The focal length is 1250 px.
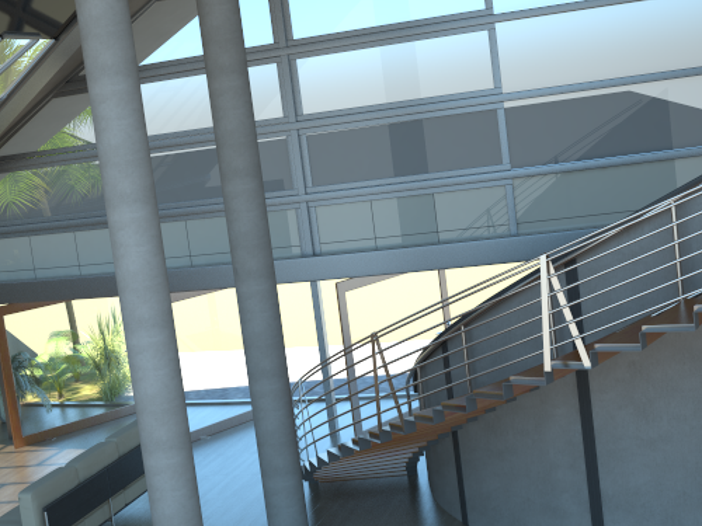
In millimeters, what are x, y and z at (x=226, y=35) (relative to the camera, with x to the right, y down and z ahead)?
(-1099, -2009, 10966)

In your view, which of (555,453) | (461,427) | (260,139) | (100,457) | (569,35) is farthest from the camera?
(260,139)

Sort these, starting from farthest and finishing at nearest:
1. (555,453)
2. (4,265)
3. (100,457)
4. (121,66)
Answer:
(4,265) > (100,457) > (555,453) > (121,66)

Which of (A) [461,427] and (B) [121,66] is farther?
(A) [461,427]

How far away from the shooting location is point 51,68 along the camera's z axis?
1487cm

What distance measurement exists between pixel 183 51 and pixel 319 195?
8.22ft

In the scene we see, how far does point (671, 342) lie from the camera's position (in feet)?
31.2

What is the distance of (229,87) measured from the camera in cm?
1101

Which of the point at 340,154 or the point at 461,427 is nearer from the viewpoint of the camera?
the point at 461,427

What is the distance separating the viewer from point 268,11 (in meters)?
15.0

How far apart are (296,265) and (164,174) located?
2178 mm

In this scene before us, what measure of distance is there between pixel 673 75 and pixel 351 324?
15.0ft

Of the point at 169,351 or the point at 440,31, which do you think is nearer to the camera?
the point at 169,351

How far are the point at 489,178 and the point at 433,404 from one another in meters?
3.58

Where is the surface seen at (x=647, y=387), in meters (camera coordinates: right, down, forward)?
(2.24, 0.95, 9.69)

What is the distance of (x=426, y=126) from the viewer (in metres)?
14.7

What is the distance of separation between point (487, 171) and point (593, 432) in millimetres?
5164

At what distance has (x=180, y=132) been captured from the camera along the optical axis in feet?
51.0

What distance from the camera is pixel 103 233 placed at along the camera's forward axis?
1615 centimetres

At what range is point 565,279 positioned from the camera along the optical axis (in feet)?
32.8

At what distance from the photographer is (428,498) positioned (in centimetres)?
1256

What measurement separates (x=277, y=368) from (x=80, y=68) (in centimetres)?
634

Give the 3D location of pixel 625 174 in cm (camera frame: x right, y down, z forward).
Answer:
(308, -100, 1438)
